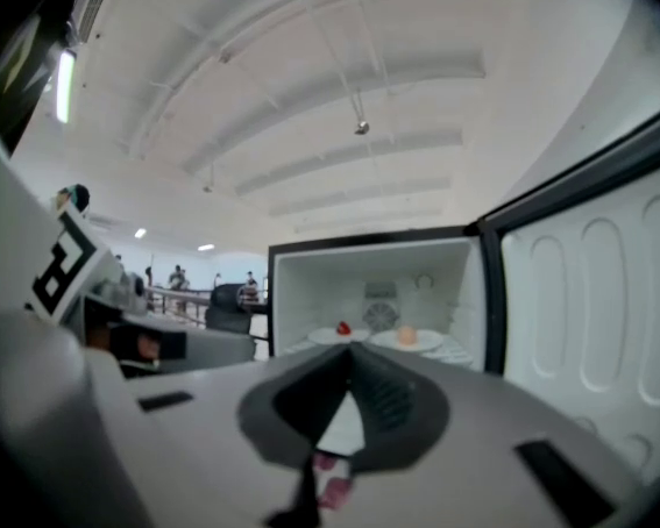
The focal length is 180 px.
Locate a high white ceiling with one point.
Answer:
[355,70]

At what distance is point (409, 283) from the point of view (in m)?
0.433

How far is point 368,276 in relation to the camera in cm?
47.9

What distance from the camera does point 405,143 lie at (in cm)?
261.9

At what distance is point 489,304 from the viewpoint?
0.585 feet

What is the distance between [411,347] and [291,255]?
305 mm

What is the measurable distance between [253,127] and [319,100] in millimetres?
1126

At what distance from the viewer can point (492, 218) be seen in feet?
0.533

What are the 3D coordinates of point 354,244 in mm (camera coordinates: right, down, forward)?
(41, -32, 290)

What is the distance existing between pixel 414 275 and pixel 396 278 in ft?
0.166

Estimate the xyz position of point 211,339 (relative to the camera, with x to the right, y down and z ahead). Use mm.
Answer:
(-81, 51, 104)

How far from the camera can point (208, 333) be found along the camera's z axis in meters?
0.106

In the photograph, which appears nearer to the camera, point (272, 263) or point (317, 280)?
point (272, 263)

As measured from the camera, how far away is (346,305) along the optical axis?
49.4 cm

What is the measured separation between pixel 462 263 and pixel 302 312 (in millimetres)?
357

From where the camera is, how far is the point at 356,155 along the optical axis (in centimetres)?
288.2

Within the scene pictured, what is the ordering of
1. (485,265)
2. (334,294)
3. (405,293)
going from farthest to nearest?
(334,294) > (405,293) > (485,265)

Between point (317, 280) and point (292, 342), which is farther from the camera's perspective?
point (317, 280)
